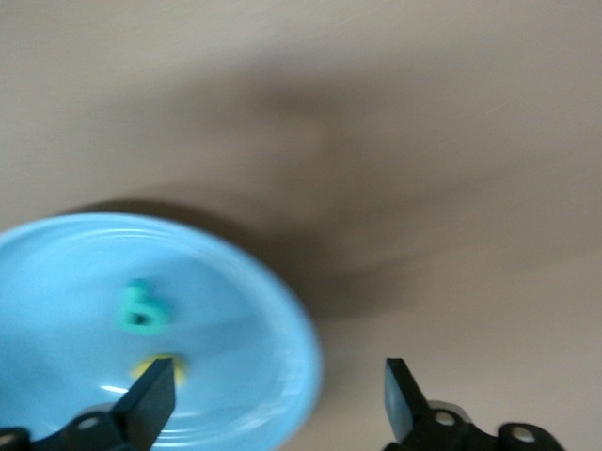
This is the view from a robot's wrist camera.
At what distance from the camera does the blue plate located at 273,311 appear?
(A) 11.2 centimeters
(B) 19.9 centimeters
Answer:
(B)
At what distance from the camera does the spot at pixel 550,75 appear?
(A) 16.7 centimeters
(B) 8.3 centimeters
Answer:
(A)
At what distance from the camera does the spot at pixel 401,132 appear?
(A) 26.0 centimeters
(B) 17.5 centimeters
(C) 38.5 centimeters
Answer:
(B)
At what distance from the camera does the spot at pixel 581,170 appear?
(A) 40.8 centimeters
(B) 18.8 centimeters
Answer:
(B)
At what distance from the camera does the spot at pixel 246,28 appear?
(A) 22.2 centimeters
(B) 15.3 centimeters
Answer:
(B)
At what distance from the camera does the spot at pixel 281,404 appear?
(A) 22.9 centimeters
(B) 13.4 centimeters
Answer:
(A)
